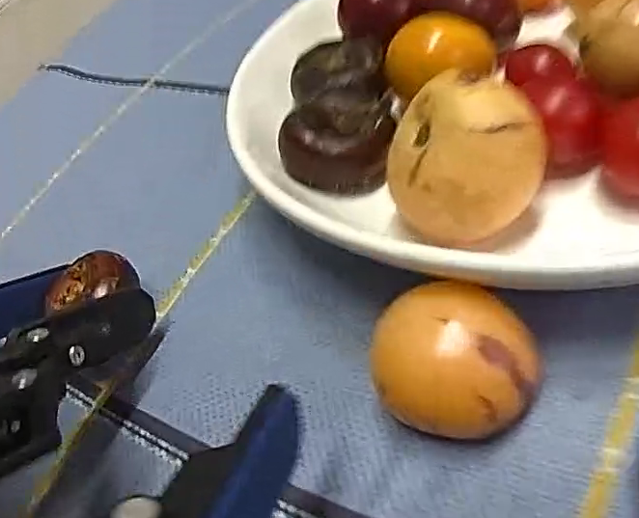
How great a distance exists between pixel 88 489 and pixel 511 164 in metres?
0.163

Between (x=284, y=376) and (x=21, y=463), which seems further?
(x=284, y=376)

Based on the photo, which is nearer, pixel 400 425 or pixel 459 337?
pixel 459 337

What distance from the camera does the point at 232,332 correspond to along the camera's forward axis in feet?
0.638

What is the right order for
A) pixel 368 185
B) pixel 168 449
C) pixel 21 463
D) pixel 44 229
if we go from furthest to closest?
pixel 44 229
pixel 368 185
pixel 168 449
pixel 21 463

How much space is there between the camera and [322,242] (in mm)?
207

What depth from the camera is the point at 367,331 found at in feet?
0.572

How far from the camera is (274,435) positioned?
109 mm

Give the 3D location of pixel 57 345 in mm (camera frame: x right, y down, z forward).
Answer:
(-76, 24, 157)

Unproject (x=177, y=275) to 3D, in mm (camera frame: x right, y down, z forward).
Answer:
(-55, 6, 224)

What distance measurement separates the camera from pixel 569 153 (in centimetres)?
16.4

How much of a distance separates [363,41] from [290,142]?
0.067 metres

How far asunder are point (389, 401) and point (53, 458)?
0.422 feet

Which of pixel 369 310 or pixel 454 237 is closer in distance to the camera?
pixel 454 237

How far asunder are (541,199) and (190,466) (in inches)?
5.12

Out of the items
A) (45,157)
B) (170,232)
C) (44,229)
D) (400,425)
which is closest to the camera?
(400,425)

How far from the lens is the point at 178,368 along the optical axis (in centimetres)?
19.2

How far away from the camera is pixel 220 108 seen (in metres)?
0.302

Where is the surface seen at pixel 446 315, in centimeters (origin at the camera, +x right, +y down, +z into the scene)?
(2.8, 1.3, 13.1)

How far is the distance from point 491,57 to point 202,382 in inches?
5.82

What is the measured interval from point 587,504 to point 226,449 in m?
0.082

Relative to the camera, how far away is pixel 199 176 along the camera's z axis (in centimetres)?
26.5

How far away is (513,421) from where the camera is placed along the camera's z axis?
0.139 m
